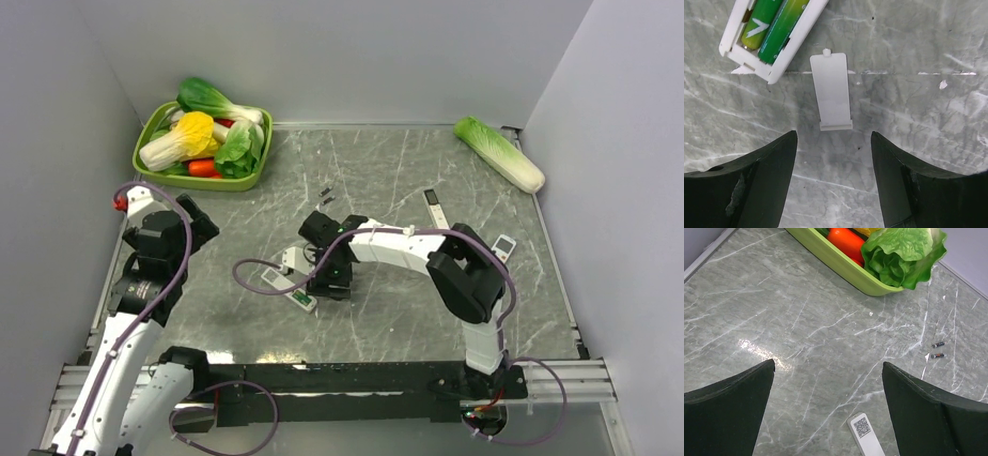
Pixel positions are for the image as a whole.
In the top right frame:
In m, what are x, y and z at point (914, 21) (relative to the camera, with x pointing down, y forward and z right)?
(-0.055, 0.111, 0.045)

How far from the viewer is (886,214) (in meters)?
0.098

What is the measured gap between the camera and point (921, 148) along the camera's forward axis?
170 millimetres

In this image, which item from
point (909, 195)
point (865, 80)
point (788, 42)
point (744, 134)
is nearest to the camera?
point (909, 195)

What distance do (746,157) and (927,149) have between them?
150 mm

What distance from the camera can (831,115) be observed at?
150mm

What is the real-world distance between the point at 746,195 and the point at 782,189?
0.045 meters

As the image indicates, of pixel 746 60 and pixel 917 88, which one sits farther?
pixel 917 88

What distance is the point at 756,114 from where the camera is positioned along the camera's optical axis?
150mm

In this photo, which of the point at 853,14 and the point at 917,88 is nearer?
the point at 853,14

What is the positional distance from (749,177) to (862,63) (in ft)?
0.308

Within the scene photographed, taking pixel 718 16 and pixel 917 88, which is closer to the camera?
pixel 718 16

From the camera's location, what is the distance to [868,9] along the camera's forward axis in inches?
4.23

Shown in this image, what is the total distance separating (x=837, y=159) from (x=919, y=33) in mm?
125

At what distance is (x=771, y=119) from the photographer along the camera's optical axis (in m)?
0.153

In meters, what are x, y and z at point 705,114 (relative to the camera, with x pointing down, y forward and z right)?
(0.001, 0.151, -0.109)

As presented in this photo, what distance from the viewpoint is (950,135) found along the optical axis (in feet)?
0.526

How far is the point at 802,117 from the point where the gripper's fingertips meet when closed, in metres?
0.028

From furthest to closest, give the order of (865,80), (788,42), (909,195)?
(865,80) > (788,42) > (909,195)

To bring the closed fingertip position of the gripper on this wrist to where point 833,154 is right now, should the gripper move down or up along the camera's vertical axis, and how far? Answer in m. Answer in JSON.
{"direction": "down", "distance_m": 0.020}

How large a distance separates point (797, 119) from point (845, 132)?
0.041 metres

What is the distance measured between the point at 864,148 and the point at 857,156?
0.012 m

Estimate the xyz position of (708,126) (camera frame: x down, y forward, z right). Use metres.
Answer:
(0.011, 0.158, -0.111)

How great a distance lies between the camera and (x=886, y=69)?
0.128 metres

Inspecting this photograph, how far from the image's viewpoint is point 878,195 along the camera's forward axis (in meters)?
0.212

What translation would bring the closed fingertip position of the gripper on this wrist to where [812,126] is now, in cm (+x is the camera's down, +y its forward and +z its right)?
(-0.7, 0.8, -1.7)

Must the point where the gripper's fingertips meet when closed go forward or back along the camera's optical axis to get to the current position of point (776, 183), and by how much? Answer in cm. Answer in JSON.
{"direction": "back", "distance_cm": 4.6}
